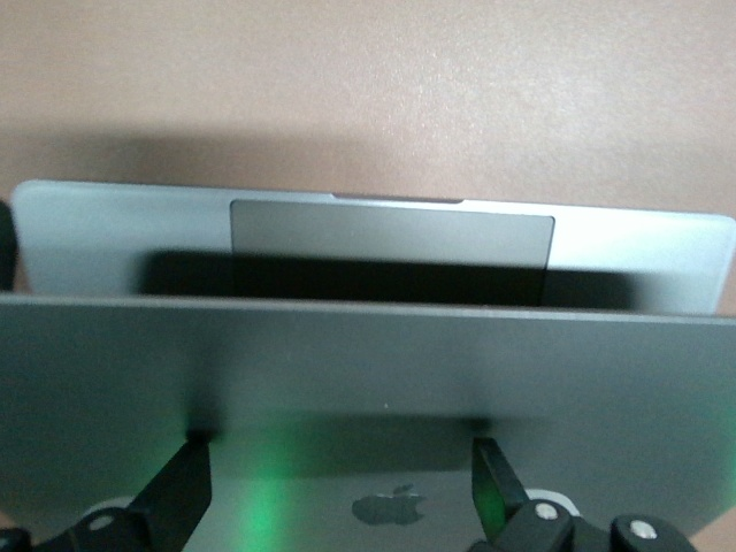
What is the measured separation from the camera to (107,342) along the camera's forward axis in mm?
116

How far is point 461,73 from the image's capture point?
0.176 meters

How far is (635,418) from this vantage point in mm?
143

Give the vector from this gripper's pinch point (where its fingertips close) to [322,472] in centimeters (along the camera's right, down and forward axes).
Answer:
(-0.7, 0.4, -1.0)

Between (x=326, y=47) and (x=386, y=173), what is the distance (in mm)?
53

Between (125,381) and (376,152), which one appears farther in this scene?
(376,152)

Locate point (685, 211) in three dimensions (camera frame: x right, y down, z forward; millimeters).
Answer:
(140, -31, 197)

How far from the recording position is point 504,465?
128 mm

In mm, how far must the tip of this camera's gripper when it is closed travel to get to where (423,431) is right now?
37

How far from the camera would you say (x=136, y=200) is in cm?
17.7

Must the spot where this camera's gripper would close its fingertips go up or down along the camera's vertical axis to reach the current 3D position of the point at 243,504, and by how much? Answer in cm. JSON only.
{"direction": "down", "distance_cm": 2.1}

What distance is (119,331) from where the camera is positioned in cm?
11.4

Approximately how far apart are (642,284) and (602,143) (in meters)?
0.066

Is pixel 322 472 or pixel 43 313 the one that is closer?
pixel 43 313

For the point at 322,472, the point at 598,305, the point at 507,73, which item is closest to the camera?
the point at 322,472

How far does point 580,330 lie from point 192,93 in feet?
0.534

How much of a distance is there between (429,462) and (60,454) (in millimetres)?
121

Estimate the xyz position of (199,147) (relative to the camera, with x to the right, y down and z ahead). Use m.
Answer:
(-0.070, -0.054, 0.180)

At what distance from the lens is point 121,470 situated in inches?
5.88

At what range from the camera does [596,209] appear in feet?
0.623

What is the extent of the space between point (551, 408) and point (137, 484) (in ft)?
0.467

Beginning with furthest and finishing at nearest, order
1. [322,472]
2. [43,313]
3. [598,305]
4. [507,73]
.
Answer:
[598,305] → [507,73] → [322,472] → [43,313]

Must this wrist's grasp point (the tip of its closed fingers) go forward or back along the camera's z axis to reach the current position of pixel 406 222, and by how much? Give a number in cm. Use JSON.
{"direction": "forward", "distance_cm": 2.2}

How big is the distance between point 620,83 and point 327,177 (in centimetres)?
12.6

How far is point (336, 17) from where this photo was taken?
168mm

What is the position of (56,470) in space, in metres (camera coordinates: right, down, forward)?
(-0.105, 0.063, 0.148)

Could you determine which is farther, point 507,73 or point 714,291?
point 714,291
